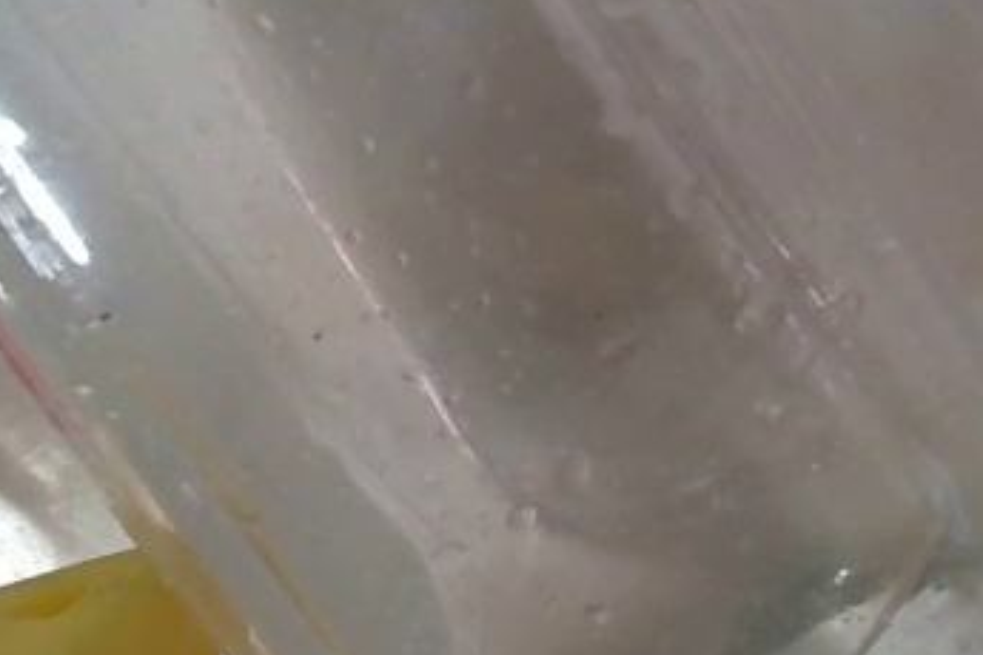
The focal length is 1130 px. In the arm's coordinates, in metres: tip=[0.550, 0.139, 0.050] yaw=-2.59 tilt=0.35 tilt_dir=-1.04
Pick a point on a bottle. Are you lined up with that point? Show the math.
Bottle: at (292, 32)
Where the gripper would land: (632, 447)
Gap right in the picture ≈ -0.038 m
Gap up in the picture ≈ 0.048 m
Picture right, in the arm's axes = (cos(yaw), sin(yaw)) = (cos(-2.59), sin(-2.59)) = (-0.852, -0.524)
Picture up, in the arm's axes = (-sin(yaw), cos(yaw)) = (0.524, -0.852)
Move = gap right × picture right + gap up × picture up = -0.038 × (-0.852, -0.524) + 0.048 × (0.524, -0.852) = (0.058, -0.021) m
New position = tip + move = (0.550, 0.139) + (0.058, -0.021) = (0.608, 0.118) m
Length of the move = √(0.058² + (-0.021)²) = 0.062 m
Lined up (within 0.02 m)? 0.062 ≥ 0.02, so no
